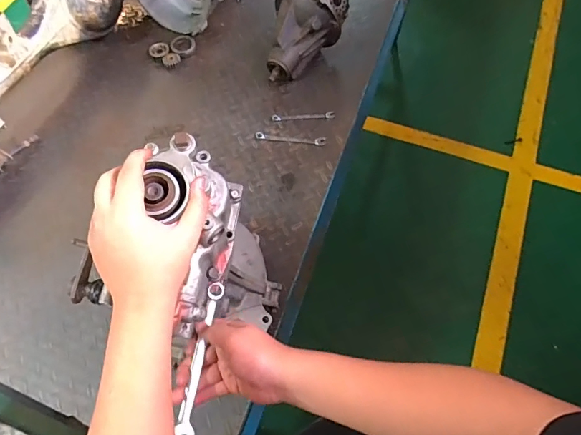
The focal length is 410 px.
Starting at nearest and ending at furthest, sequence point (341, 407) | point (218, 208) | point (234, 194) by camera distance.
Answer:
1. point (341, 407)
2. point (218, 208)
3. point (234, 194)

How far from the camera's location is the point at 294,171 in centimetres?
99.6

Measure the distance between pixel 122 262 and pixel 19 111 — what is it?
1015 mm

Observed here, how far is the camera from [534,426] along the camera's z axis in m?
0.35

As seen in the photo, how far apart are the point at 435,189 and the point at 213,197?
175.9cm

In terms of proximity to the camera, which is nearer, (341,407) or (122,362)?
(122,362)

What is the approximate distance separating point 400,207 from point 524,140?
28.83 inches

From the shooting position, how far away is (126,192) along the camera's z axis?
13.29 inches

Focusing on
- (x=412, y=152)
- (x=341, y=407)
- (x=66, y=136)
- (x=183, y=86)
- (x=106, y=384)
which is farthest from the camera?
(x=412, y=152)

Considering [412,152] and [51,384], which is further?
[412,152]

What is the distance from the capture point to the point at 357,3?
1.27 metres

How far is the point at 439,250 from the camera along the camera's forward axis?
6.653 feet

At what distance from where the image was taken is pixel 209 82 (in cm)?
115.2

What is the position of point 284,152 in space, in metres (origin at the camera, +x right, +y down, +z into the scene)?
(-0.016, -0.164, 1.024)

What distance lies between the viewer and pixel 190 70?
46.41 inches

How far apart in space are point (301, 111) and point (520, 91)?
1.90m

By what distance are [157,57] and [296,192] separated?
603 millimetres

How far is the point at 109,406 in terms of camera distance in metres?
0.31

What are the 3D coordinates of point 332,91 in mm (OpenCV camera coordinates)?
(115, -349, 1132)

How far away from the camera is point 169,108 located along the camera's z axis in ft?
3.63

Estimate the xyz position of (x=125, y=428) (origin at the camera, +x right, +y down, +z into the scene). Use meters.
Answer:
(-0.125, 0.160, 0.300)

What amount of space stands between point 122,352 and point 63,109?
101.0 centimetres

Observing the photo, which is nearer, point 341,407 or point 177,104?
point 341,407
